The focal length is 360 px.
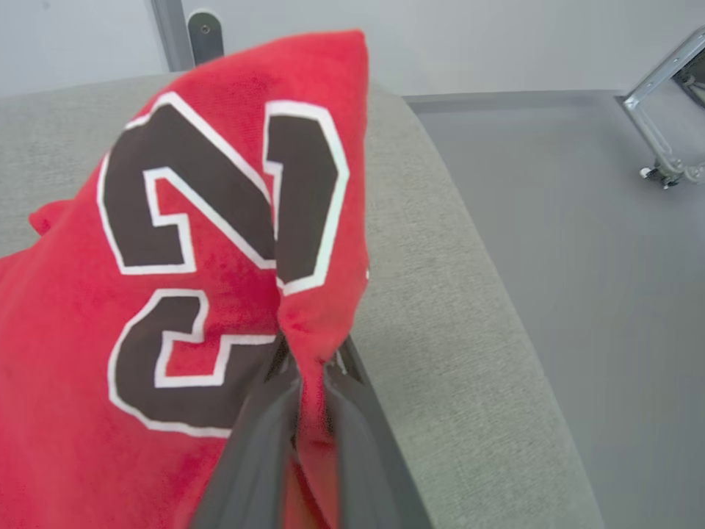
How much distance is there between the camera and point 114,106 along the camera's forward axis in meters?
0.251

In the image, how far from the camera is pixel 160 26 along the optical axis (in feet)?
1.355

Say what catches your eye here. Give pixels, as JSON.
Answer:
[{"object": "garment", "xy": [59, 366]}, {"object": "grey floor", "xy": [646, 294]}]

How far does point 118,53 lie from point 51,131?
0.258 m

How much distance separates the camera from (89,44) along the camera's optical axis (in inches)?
15.09

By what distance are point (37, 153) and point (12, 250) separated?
0.079 metres

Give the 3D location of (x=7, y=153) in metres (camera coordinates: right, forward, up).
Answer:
(-0.236, 0.212, 0.076)

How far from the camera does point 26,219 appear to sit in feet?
0.636

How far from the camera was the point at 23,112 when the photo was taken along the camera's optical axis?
0.760 feet

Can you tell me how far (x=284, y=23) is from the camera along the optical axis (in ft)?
1.743

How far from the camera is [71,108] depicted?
0.242 metres

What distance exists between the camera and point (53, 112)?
9.32 inches

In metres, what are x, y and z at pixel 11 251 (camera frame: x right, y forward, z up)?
(-0.199, 0.183, 0.007)
